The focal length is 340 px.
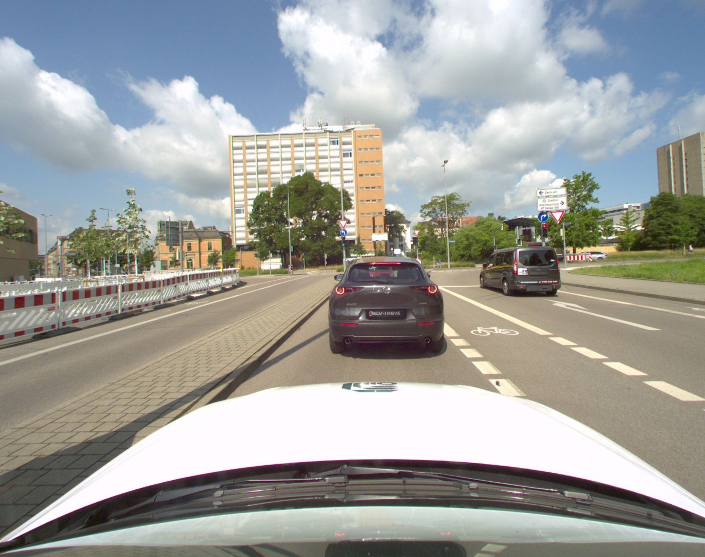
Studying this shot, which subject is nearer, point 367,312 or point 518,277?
point 367,312

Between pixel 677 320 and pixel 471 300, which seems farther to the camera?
pixel 471 300

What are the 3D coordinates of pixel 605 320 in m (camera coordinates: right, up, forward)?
(5.58, -0.91, 7.32)

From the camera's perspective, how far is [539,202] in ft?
63.2

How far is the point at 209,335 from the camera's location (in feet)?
23.4

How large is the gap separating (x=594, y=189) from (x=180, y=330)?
6630 centimetres

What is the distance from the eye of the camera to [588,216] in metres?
54.2

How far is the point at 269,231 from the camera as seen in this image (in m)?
64.5

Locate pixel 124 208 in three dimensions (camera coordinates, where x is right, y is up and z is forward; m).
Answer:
(-12.32, 3.78, 18.43)

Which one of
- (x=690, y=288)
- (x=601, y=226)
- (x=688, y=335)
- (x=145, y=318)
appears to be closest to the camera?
(x=688, y=335)

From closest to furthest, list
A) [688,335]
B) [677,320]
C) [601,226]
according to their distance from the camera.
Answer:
[688,335] → [677,320] → [601,226]

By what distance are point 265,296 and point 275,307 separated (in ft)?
15.8

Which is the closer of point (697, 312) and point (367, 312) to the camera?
point (367, 312)

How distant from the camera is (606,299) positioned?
10594 mm

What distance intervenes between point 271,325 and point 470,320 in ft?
14.7

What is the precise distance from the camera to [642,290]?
11555 millimetres

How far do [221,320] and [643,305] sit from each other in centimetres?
1165

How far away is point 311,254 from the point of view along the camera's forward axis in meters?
66.3

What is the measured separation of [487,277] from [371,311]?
436 inches

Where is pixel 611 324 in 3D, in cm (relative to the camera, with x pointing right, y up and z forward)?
(536, -94, 687)

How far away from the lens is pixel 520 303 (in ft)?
33.5

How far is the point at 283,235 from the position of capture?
63675 millimetres

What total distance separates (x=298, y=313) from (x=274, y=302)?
3685 millimetres
